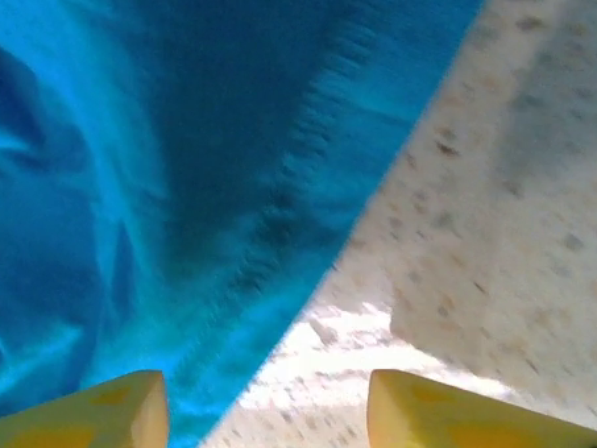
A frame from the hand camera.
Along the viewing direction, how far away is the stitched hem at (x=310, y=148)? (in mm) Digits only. 91
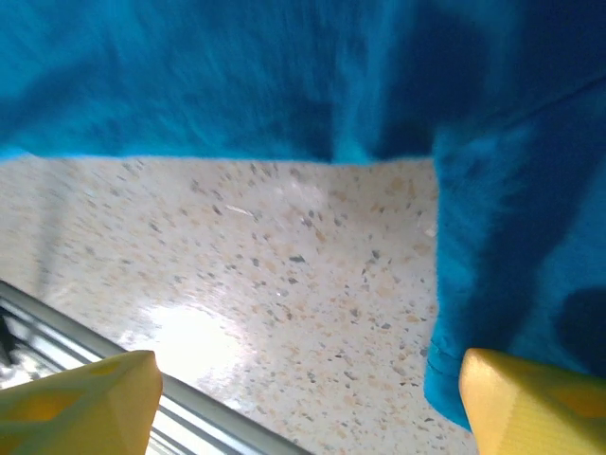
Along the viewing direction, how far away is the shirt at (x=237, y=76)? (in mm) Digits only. 100
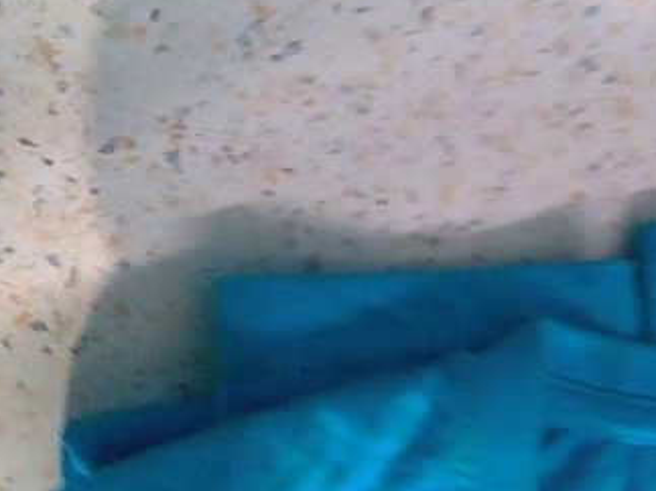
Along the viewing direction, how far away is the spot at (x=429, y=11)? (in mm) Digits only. 172
